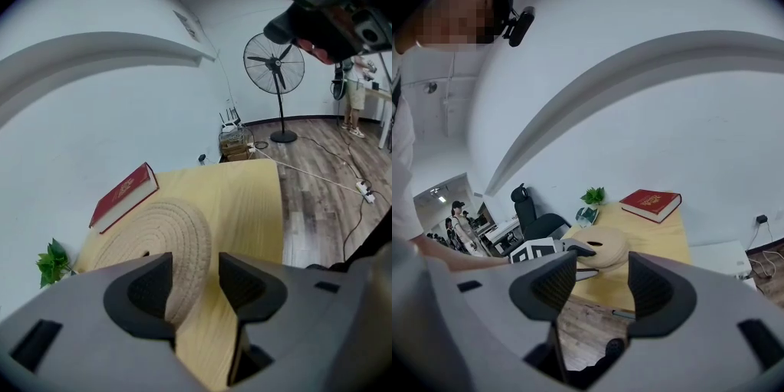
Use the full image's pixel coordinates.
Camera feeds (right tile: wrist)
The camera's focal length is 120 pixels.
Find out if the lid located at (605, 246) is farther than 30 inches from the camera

no

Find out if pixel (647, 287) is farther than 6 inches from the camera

no

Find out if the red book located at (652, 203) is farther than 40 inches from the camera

no

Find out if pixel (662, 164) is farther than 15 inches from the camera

yes

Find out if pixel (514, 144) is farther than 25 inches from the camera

yes

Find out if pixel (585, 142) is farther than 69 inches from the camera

no

